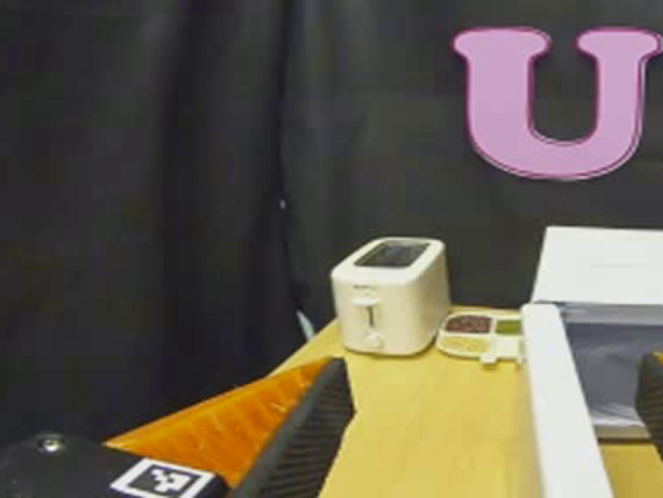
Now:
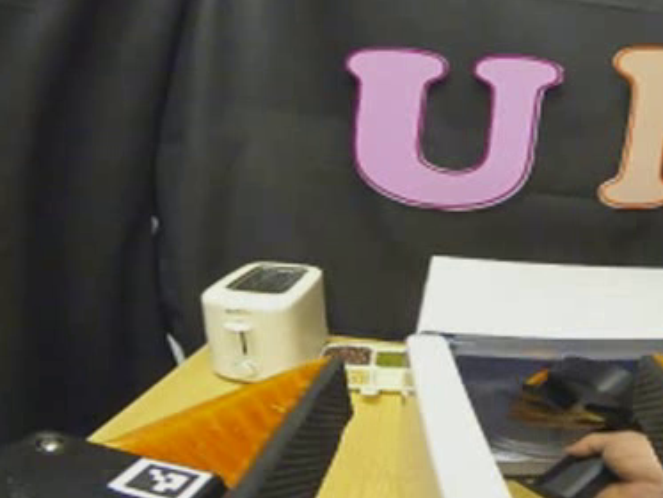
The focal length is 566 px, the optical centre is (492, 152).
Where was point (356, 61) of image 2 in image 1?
[461, 41]
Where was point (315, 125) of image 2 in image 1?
[429, 104]
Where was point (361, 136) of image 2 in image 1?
[473, 113]
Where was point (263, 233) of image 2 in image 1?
[388, 209]
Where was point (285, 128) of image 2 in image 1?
[400, 111]
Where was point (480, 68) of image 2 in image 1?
[583, 41]
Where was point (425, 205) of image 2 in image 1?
[540, 176]
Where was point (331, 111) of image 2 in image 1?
[442, 90]
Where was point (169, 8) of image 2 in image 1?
[275, 6]
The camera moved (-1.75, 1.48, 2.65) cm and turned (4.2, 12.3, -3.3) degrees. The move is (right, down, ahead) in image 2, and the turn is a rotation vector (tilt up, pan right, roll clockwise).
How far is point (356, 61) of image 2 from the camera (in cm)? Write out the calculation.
In image 1: (461, 41)
Lens distortion: too large to triangulate
Depth by eye ≈ 75.0 cm
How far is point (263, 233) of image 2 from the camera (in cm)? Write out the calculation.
In image 1: (388, 209)
Lens distortion: too large to triangulate
Depth by eye ≈ 75.7 cm
